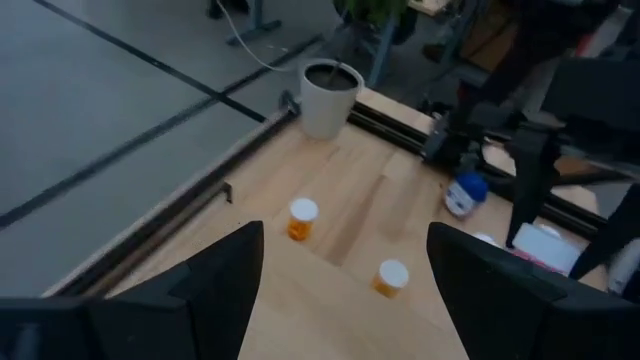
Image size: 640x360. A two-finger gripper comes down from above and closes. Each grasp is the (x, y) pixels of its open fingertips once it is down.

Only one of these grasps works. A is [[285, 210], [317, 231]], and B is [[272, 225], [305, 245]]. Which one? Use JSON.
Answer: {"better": "A", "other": "misses"}

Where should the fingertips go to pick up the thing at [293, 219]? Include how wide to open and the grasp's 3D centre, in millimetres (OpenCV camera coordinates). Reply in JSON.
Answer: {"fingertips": [[283, 216], [319, 224]], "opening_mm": 62, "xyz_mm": [-34, 63, 546]}

